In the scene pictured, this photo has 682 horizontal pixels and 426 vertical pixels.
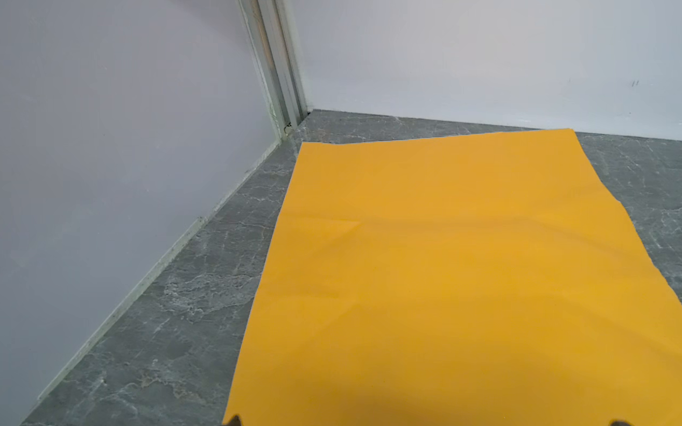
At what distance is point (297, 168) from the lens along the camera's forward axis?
0.384m

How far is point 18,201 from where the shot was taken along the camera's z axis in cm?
25.9

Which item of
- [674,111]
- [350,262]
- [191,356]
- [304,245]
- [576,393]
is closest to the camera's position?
[576,393]

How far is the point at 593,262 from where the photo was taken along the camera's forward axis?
0.228 m

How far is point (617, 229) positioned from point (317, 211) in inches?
9.62

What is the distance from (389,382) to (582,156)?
271 mm

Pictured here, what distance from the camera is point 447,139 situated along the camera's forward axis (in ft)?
1.261

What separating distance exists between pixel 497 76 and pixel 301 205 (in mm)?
251

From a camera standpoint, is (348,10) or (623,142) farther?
(348,10)

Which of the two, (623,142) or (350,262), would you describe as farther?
(623,142)

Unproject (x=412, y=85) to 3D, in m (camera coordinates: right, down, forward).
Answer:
(0.089, -0.141, 0.434)

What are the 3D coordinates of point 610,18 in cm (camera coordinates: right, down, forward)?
(25.7, -17.5, 31.6)

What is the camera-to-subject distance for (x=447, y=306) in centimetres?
22.9

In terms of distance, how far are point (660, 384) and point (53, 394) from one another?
13.60 inches

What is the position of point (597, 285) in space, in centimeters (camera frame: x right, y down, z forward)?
(17.3, 4.5, 21.4)

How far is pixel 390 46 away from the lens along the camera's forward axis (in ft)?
1.388

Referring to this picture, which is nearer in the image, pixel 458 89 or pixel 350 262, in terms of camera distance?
pixel 350 262

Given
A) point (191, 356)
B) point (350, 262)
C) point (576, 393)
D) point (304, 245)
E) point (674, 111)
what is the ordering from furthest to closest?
point (674, 111), point (304, 245), point (350, 262), point (191, 356), point (576, 393)

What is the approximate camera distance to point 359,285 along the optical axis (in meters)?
0.257

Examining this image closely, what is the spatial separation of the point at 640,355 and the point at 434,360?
120 mm

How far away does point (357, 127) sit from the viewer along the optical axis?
17.12 inches

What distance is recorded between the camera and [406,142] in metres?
0.391

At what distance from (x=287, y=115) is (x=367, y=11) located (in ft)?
0.505
